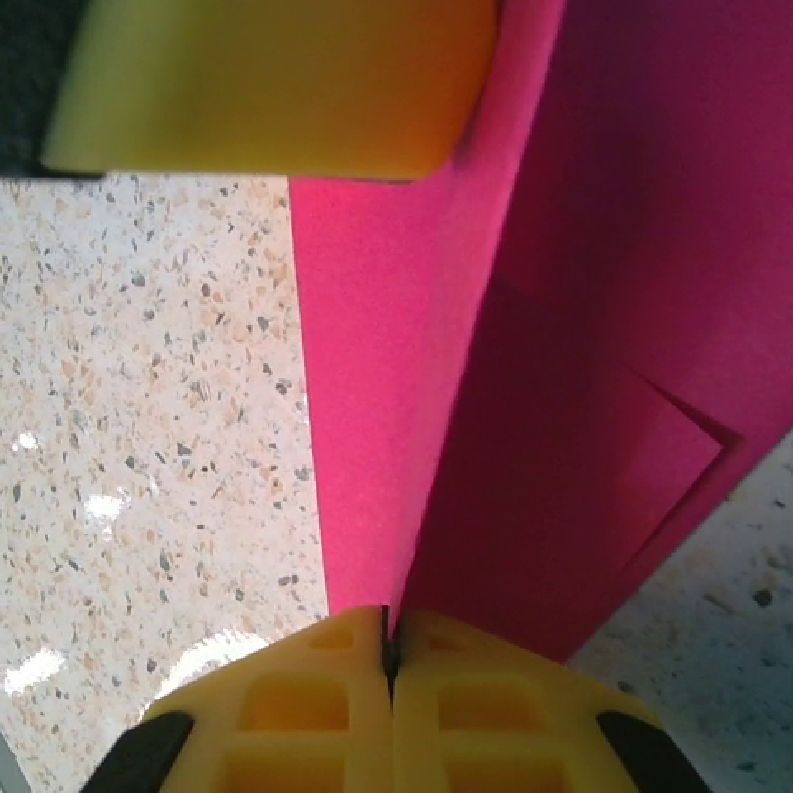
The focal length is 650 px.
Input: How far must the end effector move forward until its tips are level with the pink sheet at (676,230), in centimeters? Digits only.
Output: 1.2
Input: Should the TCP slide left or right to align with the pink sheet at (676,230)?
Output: right
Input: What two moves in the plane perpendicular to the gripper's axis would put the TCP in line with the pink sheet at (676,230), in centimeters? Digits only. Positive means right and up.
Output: 3.4, 5.6
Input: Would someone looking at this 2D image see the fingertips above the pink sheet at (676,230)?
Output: no
